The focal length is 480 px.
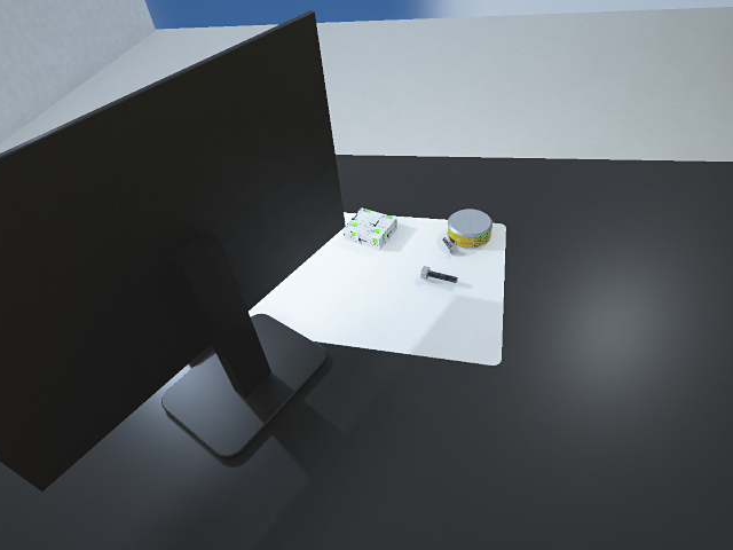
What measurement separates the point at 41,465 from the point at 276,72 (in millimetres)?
502

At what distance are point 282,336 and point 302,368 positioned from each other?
77mm

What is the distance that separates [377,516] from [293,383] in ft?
0.737

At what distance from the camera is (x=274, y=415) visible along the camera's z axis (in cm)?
68.7

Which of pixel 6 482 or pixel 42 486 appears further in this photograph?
pixel 6 482

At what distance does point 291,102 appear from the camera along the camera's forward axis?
597mm

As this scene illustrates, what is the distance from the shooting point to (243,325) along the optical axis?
2.107 ft

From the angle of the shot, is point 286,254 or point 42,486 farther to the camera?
point 286,254

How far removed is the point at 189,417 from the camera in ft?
2.276

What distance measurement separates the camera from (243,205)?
597mm

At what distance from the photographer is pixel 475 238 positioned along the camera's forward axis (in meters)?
0.897

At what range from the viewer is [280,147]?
0.610 metres

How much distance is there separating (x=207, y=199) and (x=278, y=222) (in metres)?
0.130

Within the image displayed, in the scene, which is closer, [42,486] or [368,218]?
[42,486]

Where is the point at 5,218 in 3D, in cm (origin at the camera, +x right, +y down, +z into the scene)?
(-29.6, -4.6, 38.9)

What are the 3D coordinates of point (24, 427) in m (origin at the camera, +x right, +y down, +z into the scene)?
(-0.339, 0.152, 0.471)

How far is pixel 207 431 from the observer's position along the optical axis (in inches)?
26.60
